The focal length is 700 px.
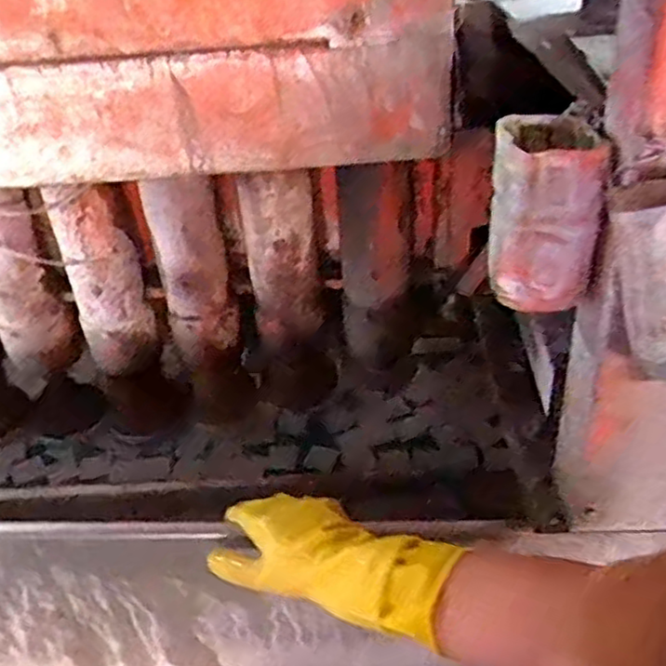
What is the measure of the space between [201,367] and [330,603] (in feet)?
1.836

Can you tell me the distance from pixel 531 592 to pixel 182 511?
45.5cm

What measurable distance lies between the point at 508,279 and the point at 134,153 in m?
0.468

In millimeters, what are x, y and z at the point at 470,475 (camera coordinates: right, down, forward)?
(183, 191, 934)

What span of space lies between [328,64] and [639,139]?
383mm

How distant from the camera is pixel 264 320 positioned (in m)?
0.976

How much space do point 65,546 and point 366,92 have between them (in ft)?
1.804

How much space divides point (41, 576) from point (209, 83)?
537mm

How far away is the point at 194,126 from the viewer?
766 mm

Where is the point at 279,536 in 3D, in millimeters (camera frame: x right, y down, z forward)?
(-46, 176, 606)

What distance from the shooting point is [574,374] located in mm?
573

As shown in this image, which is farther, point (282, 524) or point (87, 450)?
point (87, 450)

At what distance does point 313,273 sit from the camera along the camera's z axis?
0.905m

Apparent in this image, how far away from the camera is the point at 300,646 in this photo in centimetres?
74.3

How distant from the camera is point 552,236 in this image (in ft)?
1.613

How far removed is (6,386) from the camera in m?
1.084

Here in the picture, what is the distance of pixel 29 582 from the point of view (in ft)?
2.350

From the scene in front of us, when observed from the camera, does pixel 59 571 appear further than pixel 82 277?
No

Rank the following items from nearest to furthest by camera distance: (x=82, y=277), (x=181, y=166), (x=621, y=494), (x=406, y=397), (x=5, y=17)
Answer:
1. (x=621, y=494)
2. (x=5, y=17)
3. (x=181, y=166)
4. (x=82, y=277)
5. (x=406, y=397)

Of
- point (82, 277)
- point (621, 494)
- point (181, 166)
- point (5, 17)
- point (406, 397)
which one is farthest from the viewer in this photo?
point (406, 397)

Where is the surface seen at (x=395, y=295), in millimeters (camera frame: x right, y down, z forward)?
(82, -49, 917)

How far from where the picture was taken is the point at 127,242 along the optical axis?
36.05 inches

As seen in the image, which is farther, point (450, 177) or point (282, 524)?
point (450, 177)
